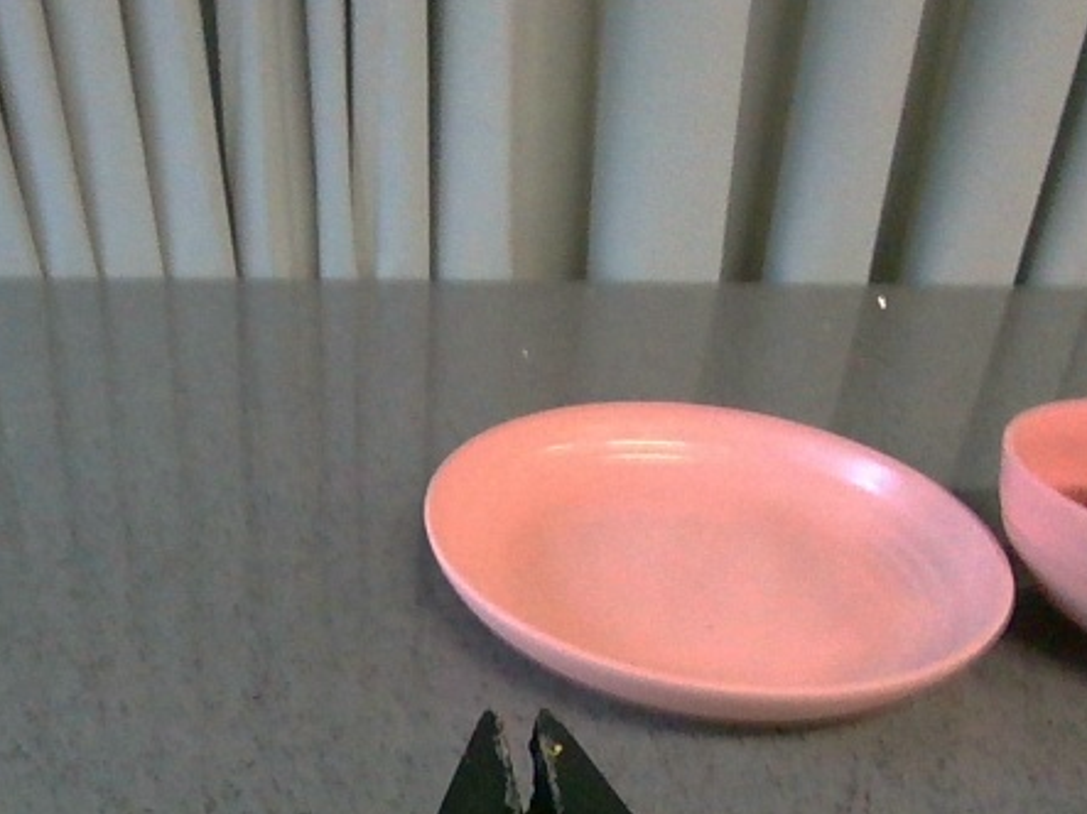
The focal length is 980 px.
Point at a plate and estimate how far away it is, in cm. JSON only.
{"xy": [722, 565], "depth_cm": 36.0}
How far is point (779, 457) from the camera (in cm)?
40.3
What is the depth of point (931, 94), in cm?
66.3
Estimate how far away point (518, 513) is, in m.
0.384
